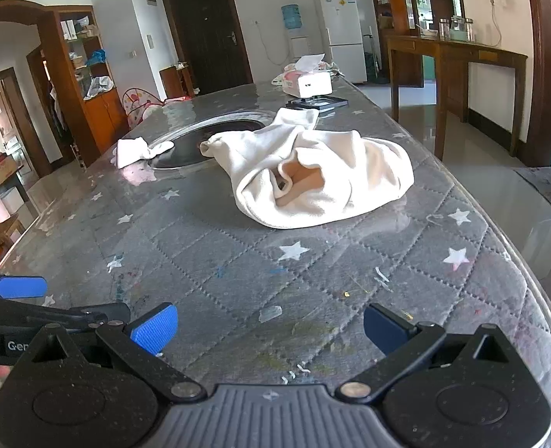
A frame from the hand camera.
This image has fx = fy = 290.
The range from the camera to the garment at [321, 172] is 22.2 centimetres.
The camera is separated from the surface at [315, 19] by 336.2 centimetres.
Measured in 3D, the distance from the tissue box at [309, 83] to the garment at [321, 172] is 47.6 centimetres.
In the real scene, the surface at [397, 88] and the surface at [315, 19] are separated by 234.5 centimetres, point to point.
